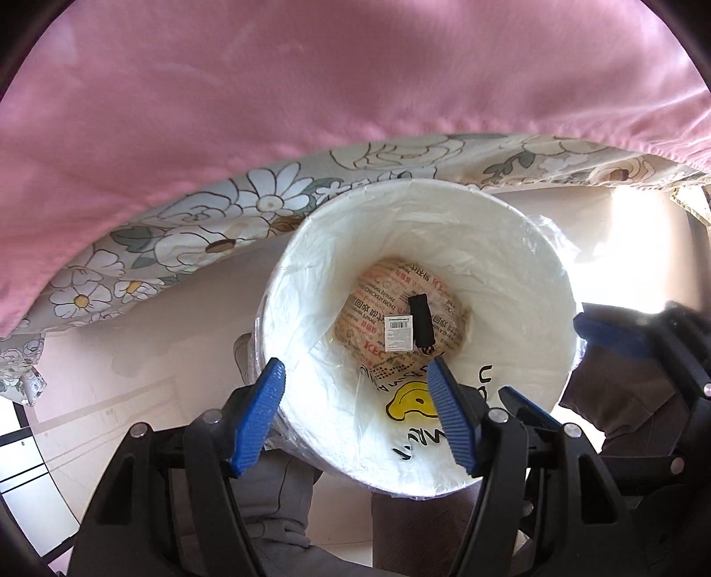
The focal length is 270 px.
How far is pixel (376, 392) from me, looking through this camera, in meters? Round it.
0.34
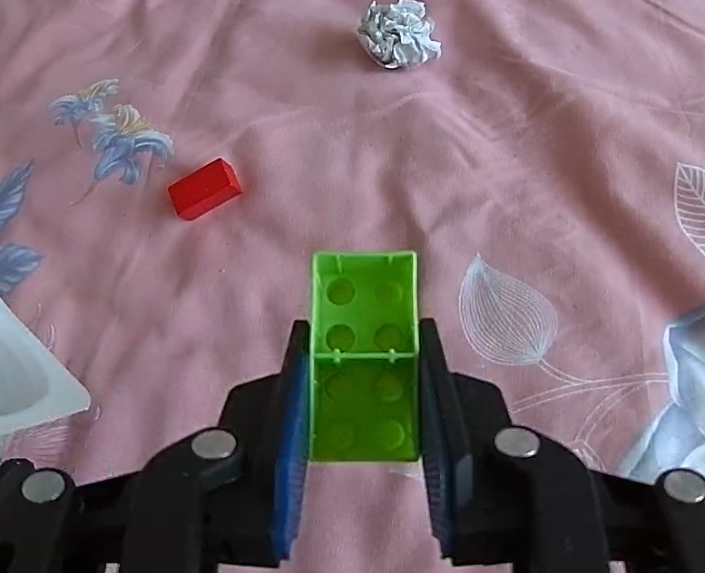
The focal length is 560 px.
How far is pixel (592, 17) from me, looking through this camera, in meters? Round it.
0.35
